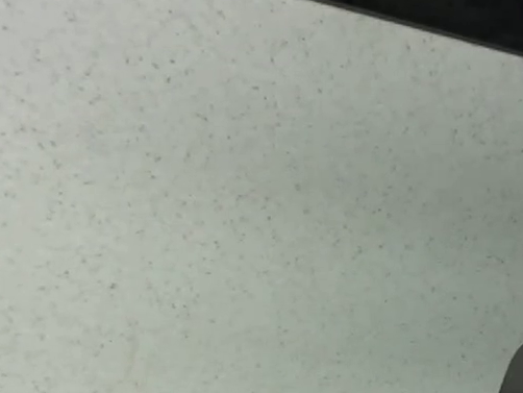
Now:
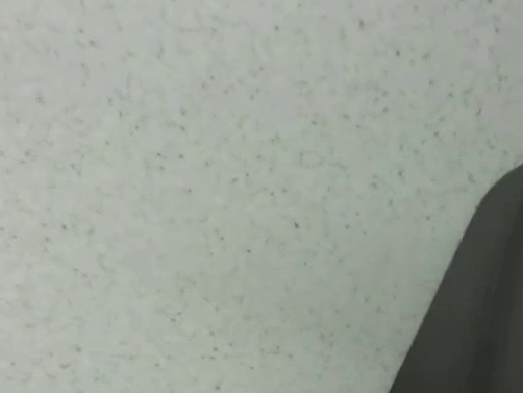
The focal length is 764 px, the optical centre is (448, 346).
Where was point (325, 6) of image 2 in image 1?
[411, 284]
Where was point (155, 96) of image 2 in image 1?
[320, 346]
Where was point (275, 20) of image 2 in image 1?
[384, 296]
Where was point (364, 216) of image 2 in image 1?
[443, 380]
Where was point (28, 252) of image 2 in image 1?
out of view
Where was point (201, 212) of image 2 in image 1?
out of view
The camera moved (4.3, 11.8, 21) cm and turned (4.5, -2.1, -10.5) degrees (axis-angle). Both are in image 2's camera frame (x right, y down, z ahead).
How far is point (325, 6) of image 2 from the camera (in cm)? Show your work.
In image 1: (411, 284)
Lens distortion: small
Corrected for the turn = (411, 284) rotated by (-4.5, 2.1, 10.5) degrees = (445, 341)
Parallax in y = 341 - 6 = 335 px
Pixels from centre = 341 - 346 = -5 px
Depth = (focal length * move down - pixels from centre * move ahead) / parallax = (764 * 11.8 - (-5) * 21) / 335 = (9015.2 - (-105)) / 335 = 9120.2 / 335 = 27.2 cm
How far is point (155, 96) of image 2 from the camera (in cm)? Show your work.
In image 1: (320, 346)
Lens distortion: small
Corrected for the turn = (320, 346) rotated by (-4.5, 2.1, 10.5) degrees = (345, 385)
Parallax in y = 385 - 96 = 289 px
Pixels from centre = 385 - 346 = 39 px
Depth = (focal length * move down - pixels from centre * move ahead) / parallax = (764 * 11.8 - 39 * 21) / 289 = (9015.2 - 819) / 289 = 8196.2 / 289 = 28.4 cm
